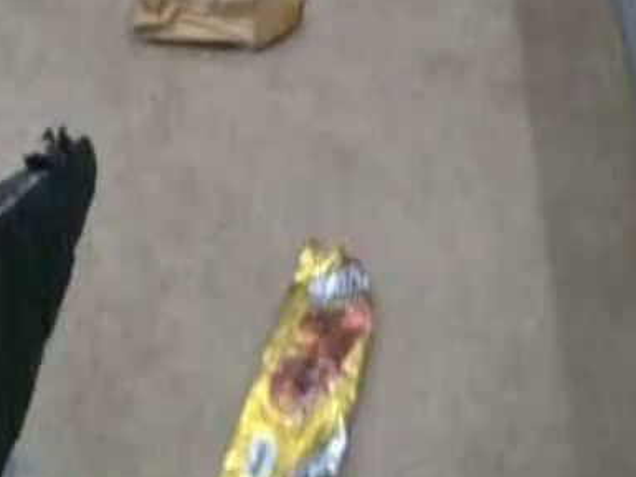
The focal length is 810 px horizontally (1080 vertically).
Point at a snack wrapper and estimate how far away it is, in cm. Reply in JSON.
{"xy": [301, 383], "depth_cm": 58.2}
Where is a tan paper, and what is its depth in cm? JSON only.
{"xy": [215, 4], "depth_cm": 85.1}
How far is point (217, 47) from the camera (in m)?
0.871
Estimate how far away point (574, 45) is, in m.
0.896
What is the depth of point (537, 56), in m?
0.880
